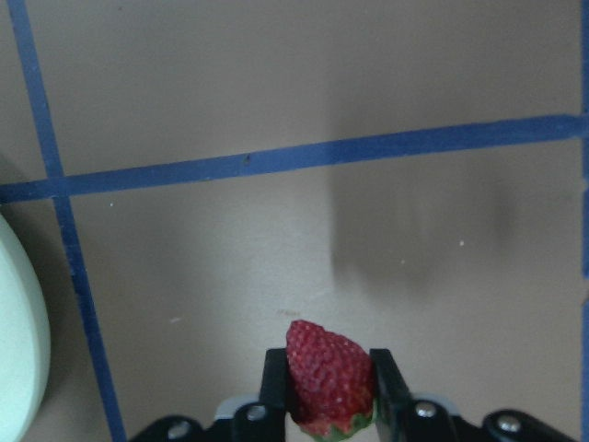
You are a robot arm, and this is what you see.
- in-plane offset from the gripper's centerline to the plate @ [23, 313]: Left by 15 centimetres; up by 1 centimetre.
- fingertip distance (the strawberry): 3 centimetres.
